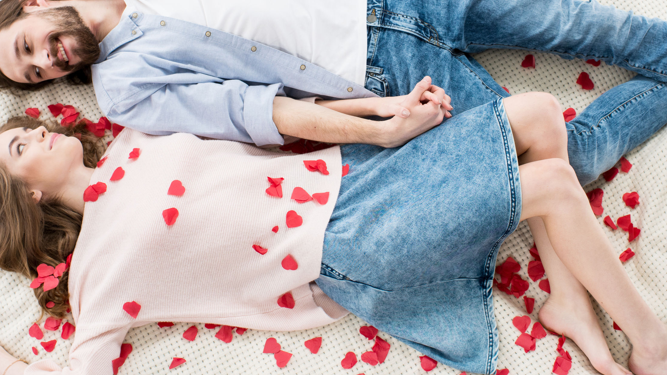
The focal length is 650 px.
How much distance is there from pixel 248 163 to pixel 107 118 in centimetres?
57

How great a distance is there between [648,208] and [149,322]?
4.57 feet

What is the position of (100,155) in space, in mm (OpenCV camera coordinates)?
(-671, -94, 1896)

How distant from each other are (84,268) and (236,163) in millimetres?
462

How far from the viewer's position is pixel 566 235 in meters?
1.58

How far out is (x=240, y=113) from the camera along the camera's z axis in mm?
1718

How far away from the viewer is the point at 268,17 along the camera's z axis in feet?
5.78

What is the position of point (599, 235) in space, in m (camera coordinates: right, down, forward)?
(0.66, 0.12, 1.58)

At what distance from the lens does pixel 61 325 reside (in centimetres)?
178

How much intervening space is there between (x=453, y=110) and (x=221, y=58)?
0.66 metres

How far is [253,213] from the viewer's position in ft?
5.37

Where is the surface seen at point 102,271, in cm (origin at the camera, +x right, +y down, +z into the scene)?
(-58, 21, 164)

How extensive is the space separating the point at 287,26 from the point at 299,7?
0.20ft

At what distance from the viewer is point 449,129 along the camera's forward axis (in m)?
1.62

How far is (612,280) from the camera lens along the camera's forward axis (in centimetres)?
159

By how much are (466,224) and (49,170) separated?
3.52 feet

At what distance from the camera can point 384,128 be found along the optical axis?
1650 millimetres

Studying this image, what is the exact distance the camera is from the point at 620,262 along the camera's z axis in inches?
63.6
